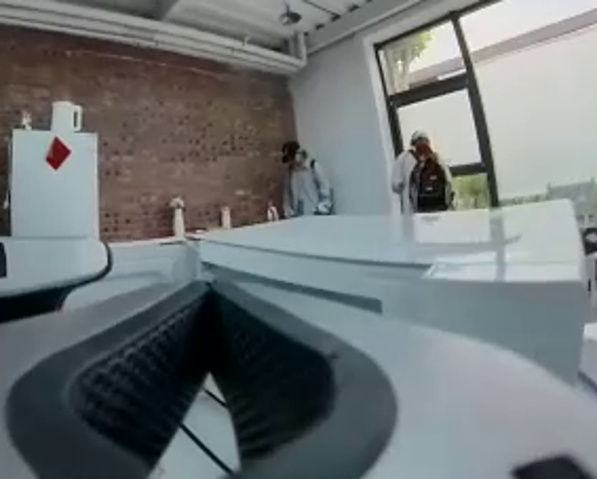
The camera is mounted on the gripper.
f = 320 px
The spot at 456,127 or the spot at 7,285, which one's closer?
Answer:
The spot at 7,285.
In this picture, how far from the camera is the spot at 471,102? Roughly is fine.
Answer:
8 feet.
I need to know: is the spot at 416,60 over 20 feet from the camera? Write 1 for yes and 0 for no.
Answer:
0
Depth to the spot at 494,13, please. Roughly is fine.
Answer:
7 feet.
The spot at 370,169 — depth? Roughly is fine.
Answer:
10 feet.
what's the real distance the spot at 471,102 to the spot at 433,302
Roughly is fine.
Answer:
10 feet.
